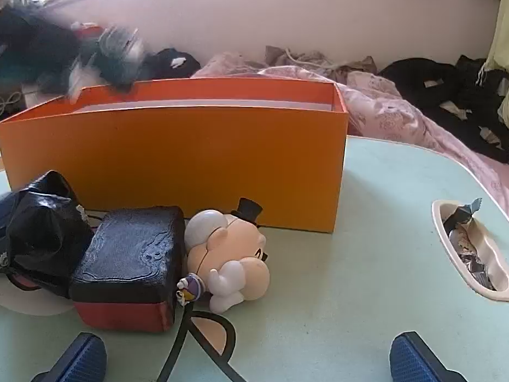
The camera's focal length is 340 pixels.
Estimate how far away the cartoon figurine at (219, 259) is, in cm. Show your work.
True size ≈ 3.8 cm
Edges: (214, 210), (225, 309)
Size in pixels = sqrt((225 - 214)^2 + (309 - 210)^2) = 100 px
Depth = focal length * true size / size in pixels = 340 * 3.8 / 100 = 12.9 cm
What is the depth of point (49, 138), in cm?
17.7
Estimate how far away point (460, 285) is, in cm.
14.4
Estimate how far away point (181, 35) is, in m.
1.36
